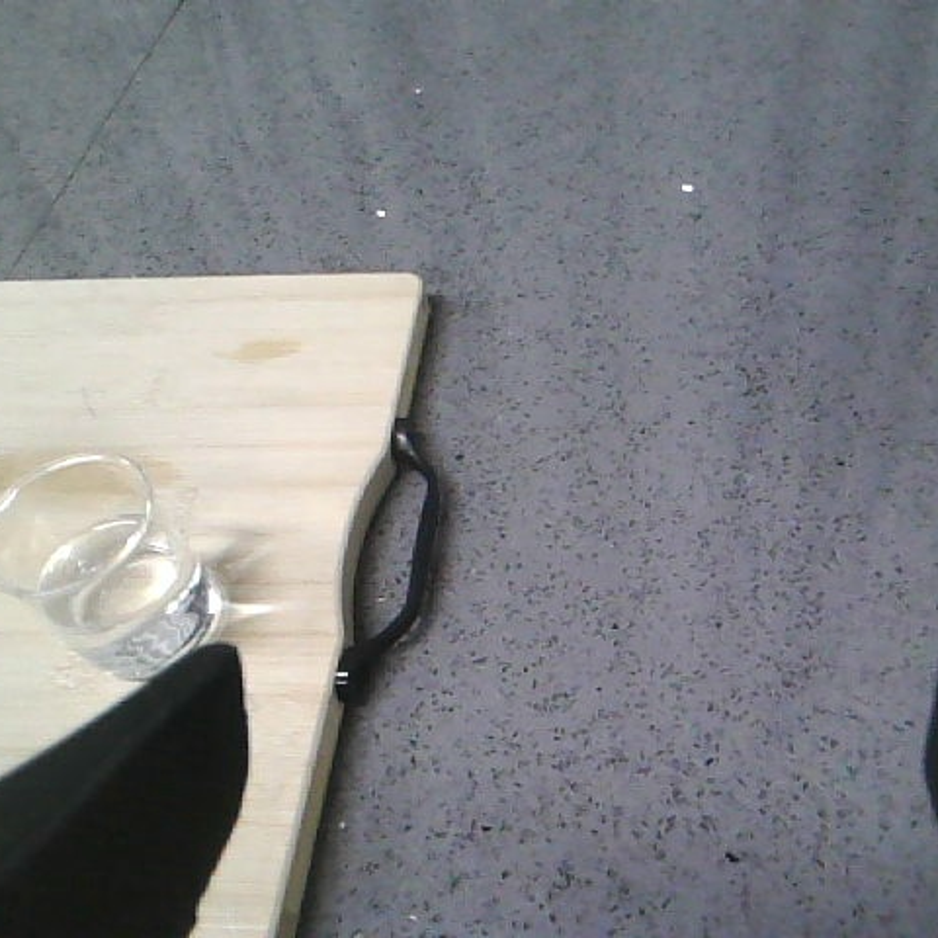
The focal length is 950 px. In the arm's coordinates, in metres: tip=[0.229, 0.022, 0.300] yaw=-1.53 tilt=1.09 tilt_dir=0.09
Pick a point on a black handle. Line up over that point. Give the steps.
Black handle: pixel (356, 663)
Where the gripper would land: below the image
Gap right in the image ~ -0.097 m
Gap up in the image ~ 0.102 m
Image right, in the arm's axes = (cos(yaw), sin(yaw)) = (cos(-1.53), sin(-1.53)) = (0.041, -0.999)
Image up, in the arm's axes = (-sin(yaw), cos(yaw)) = (0.999, 0.041)
Move = gap right * image right + gap up * image up = -0.097 * (0.041, -0.999) + 0.102 * (0.999, 0.041) = (0.098, 0.101) m
Target = tip + move = (0.229, 0.022) + (0.098, 0.101) = (0.327, 0.123) m
Distance to move = sqrt(0.098**2 + 0.101**2) = 0.141 m
Lined up already (within 0.02 m)? 0.141 >= 0.02, so no
